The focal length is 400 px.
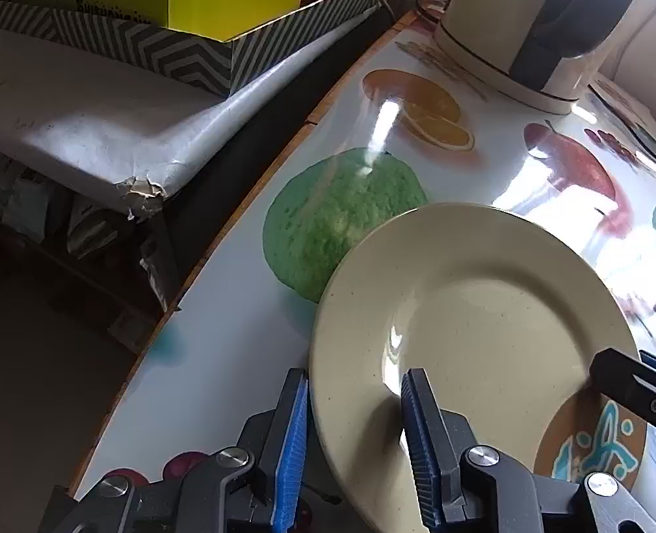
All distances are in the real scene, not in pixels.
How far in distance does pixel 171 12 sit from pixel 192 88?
0.049 meters

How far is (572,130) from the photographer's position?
0.872 feet

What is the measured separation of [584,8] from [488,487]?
0.232 m

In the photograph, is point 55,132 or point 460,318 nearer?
point 460,318

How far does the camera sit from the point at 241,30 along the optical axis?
0.779ft

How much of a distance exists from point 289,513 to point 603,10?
0.260 meters

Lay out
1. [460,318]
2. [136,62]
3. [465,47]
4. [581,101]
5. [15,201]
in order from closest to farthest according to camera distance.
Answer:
[460,318] < [136,62] < [465,47] < [581,101] < [15,201]

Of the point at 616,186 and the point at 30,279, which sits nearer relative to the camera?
the point at 616,186

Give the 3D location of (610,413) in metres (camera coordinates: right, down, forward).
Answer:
(0.116, 0.060, 0.127)

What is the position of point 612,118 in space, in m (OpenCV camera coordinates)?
(0.289, -0.156, 0.313)

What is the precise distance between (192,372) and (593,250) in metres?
0.215

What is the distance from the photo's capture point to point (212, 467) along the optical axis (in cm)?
7.4

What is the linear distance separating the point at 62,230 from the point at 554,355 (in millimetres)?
518

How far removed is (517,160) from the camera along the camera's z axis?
8.65 inches

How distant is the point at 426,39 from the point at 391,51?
0.188ft

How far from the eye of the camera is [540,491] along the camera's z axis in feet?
0.210

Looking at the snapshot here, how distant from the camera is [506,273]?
15.5 centimetres

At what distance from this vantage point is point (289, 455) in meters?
0.081

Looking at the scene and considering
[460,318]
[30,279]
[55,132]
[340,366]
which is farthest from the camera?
[30,279]

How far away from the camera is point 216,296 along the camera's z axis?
142mm

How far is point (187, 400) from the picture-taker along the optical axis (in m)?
0.121

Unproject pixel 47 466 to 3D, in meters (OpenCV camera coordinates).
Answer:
(-0.526, 0.360, 0.531)

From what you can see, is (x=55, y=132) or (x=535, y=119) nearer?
(x=55, y=132)
